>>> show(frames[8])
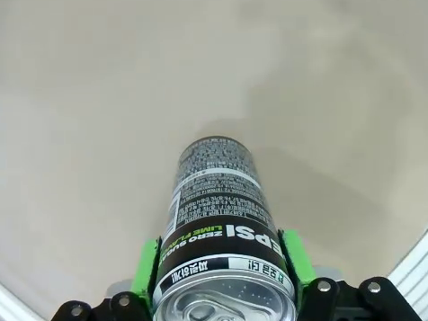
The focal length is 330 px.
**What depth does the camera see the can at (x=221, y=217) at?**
Around 0.127 m.

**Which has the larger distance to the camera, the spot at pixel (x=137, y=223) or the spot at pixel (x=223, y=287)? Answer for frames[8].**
The spot at pixel (x=137, y=223) is the farther one.

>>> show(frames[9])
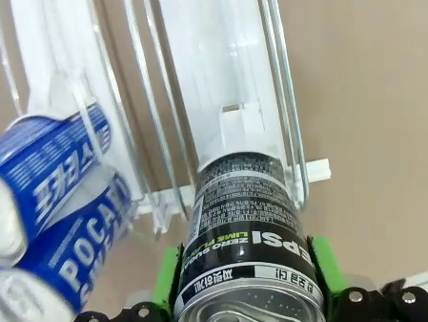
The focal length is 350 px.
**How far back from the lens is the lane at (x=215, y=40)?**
Around 0.228 m.

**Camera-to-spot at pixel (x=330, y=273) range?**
Around 0.111 m.

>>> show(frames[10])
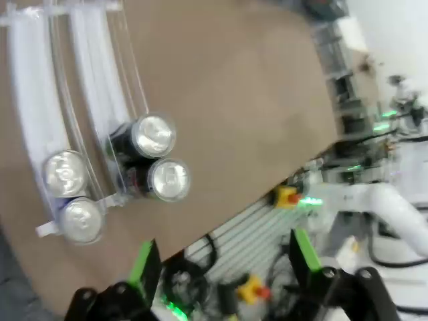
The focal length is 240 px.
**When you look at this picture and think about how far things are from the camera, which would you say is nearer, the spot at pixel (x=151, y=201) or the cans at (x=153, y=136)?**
The cans at (x=153, y=136) are in front.

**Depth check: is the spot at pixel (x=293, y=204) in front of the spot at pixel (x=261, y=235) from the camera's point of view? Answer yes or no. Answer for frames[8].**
No.

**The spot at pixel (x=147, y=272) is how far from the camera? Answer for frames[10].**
That's 0.107 m.

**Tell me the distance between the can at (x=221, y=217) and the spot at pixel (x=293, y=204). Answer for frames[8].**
roughly 0.154 m

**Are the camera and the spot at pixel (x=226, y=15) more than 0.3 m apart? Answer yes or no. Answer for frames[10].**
Yes.

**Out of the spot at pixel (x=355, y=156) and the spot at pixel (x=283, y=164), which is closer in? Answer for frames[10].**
Going with the spot at pixel (x=283, y=164).

